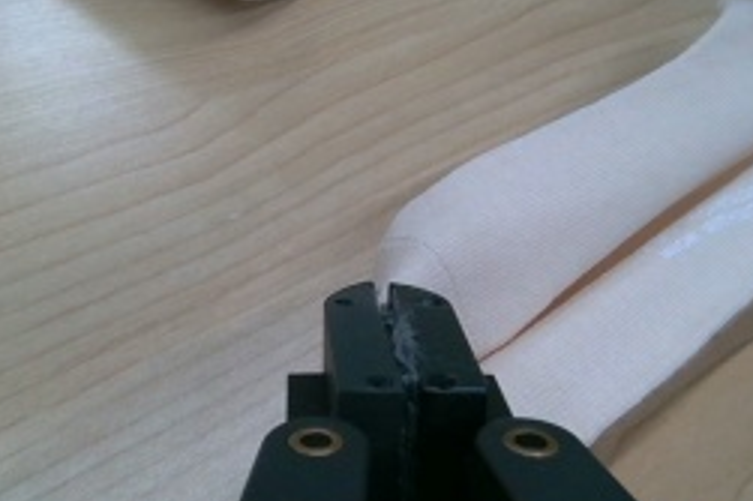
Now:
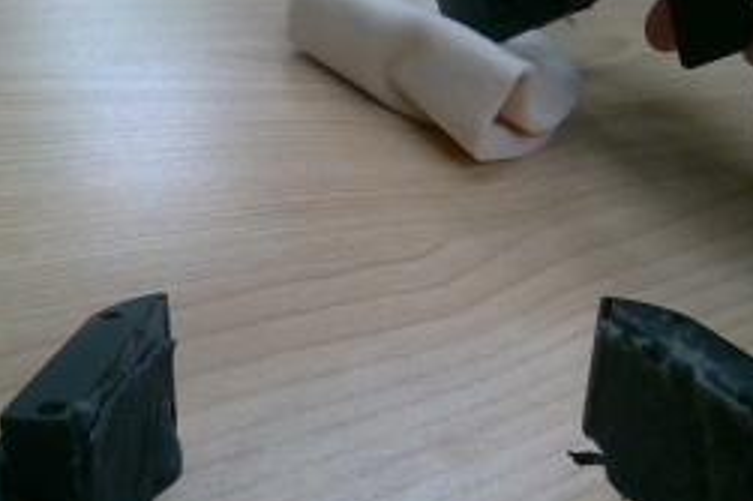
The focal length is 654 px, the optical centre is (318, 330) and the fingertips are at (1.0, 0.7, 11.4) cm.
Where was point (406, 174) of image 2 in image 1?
[162, 36]
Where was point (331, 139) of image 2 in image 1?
[77, 11]
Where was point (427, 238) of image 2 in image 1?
[179, 103]
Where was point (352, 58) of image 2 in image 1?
out of view
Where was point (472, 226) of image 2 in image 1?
[233, 82]
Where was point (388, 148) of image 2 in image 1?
[143, 11]
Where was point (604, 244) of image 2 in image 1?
[384, 79]
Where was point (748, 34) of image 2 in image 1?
out of view
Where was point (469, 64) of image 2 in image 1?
out of view
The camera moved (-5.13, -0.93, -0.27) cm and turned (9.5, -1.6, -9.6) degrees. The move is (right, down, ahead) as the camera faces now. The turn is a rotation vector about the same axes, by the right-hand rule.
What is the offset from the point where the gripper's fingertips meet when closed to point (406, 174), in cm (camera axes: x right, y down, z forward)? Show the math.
Same point in image 1: (162, 36)
Lens distortion: small
Without the rotation = (162, 36) rotated by (-9.5, 1.6, 9.6) degrees = (229, 141)
Shift in x = 229 - 406 = -177 px
Pixels from centre = 229 - 318 = -89 px
Depth = (focal length · move right - pixels from centre · move ahead) / shift = (654 · (-5.13) - (-89) · (-0.27)) / (-177) = (-3355.02 - 24.03) / (-177) = -3379.05 / (-177) = 19.1 cm
Right of the camera = (x - centre x) · depth / focal length = (406 - 318) · 19.1 / 654 = 2.6 cm
Down from the camera = (y - centre y) · depth / focal length = (174 - 330) · 19.1 / 654 = -4.6 cm
Offset = (right, down, depth) - fingertips = (2.6, -4.6, 19.1) - (1.0, 0.7, 11.4) = (1.6, -5.3, 7.7) cm
Between the fingers? no
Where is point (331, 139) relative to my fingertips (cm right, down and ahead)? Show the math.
Same point in image 1: (77, 11)
Lens distortion: small
Without the rotation = (77, 11) rotated by (-9.5, 1.6, 9.6) degrees = (156, 107)
Shift in x = 156 - 331 = -175 px
Pixels from centre = 156 - 318 = -162 px
Depth = (focal length · move right - pixels from centre · move ahead) / shift = (654 · (-5.13) - (-162) · (-0.27)) / (-175) = (-3355.02 - 43.74) / (-175) = -3398.76 / (-175) = 19.4 cm
Right of the camera = (x - centre x) · depth / focal length = (331 - 318) · 19.4 / 654 = 0.4 cm
Down from the camera = (y - centre y) · depth / focal length = (139 - 330) · 19.4 / 654 = -5.7 cm
Offset = (right, down, depth) - fingertips = (0.4, -5.7, 19.4) - (1.0, 0.7, 11.4) = (-0.6, -6.4, 8.0) cm
Between the fingers? no
